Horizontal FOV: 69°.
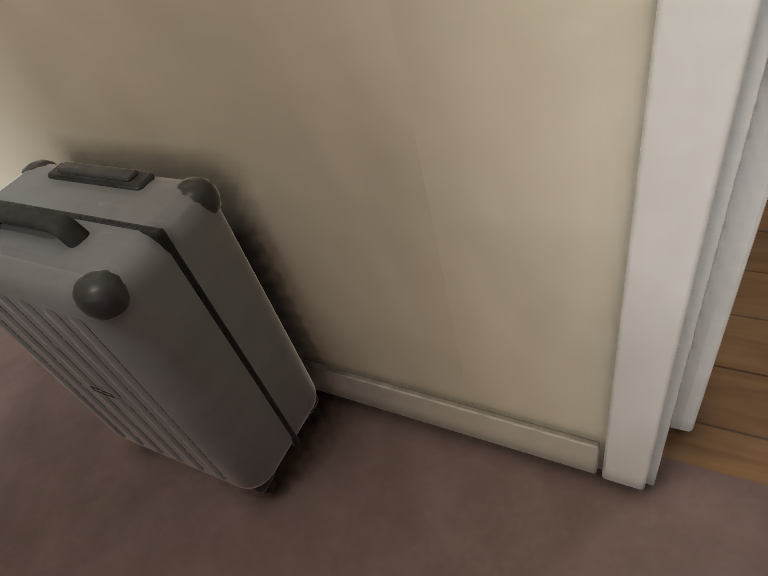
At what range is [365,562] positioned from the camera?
0.852 metres

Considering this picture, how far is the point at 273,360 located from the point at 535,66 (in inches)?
22.77

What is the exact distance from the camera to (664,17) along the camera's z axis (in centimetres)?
37.7

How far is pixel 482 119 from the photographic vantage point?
1.681ft

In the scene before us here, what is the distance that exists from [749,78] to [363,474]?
78.1cm

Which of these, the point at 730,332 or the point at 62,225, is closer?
the point at 62,225

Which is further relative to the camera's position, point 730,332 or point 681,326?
point 730,332

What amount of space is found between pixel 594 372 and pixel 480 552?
0.330 meters

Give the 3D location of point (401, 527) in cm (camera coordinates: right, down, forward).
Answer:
(2.7, 37.3, 87.7)

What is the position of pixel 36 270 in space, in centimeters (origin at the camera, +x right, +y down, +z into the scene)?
(-39.2, -2.0, 63.5)

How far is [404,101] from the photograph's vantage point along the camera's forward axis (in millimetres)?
535

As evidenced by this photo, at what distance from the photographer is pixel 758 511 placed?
78.4 centimetres

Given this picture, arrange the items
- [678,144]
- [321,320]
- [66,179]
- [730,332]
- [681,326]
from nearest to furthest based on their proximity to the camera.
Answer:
[678,144] → [681,326] → [66,179] → [321,320] → [730,332]

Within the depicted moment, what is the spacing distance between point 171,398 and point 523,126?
536mm

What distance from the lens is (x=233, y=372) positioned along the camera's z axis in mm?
784

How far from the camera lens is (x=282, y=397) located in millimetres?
900

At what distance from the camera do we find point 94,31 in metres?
0.650

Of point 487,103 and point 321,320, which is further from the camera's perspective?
point 321,320

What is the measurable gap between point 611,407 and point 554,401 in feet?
0.291

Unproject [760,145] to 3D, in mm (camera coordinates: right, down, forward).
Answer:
(349, -132, 521)

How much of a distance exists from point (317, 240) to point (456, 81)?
0.326 m

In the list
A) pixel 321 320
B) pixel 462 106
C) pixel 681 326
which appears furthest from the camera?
pixel 321 320

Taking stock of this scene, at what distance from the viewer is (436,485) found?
0.911 m
